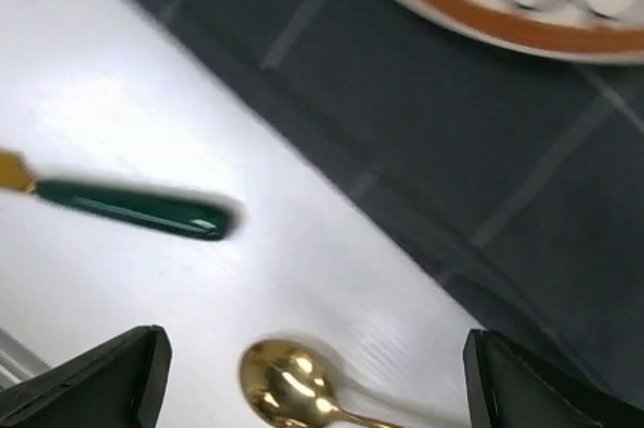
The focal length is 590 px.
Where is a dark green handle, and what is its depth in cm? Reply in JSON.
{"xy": [184, 217], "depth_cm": 22.9}
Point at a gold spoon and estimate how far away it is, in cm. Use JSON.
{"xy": [285, 383], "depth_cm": 25.0}
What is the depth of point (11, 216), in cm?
24.8
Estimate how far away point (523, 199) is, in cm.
20.3
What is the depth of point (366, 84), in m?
0.20
